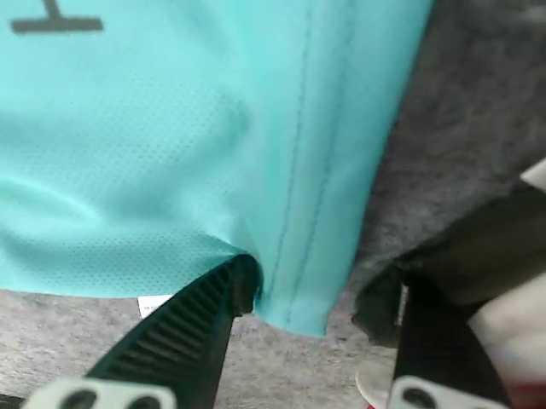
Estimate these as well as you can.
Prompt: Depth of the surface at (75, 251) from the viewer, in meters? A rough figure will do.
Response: Roughly 0.12 m.

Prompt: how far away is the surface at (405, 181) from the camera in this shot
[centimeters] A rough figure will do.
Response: Roughly 9 cm.

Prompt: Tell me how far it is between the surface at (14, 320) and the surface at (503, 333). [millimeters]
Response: Roughly 193 mm.

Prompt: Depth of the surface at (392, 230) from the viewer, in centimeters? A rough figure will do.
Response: Roughly 10 cm.

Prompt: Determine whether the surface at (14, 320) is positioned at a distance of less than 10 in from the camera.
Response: Yes.

